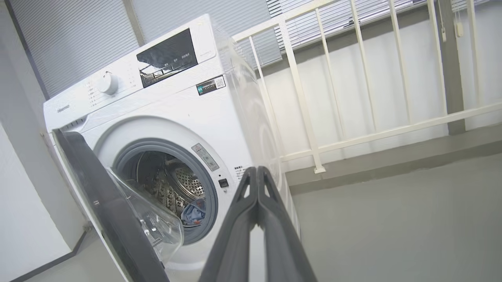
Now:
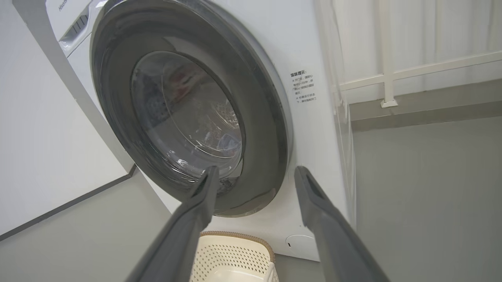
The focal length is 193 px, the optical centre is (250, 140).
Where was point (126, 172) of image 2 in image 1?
[70, 250]
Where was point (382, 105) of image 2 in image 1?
[315, 171]
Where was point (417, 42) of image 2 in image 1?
[330, 126]
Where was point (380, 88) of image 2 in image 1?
[312, 158]
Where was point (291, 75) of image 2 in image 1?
[233, 167]
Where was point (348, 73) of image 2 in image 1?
[287, 148]
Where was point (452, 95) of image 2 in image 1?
[362, 162]
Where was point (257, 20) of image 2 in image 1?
[212, 136]
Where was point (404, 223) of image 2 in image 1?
[334, 269]
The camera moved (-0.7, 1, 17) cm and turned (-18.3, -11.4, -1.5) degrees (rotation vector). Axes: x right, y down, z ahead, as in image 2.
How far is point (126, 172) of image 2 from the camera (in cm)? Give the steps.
Same point in image 1: (70, 250)
Lens distortion: too large to triangulate
Depth: about 147.7 cm
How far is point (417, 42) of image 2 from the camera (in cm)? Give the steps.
Same point in image 1: (330, 126)
Lens distortion: too large to triangulate
Depth: about 78.2 cm
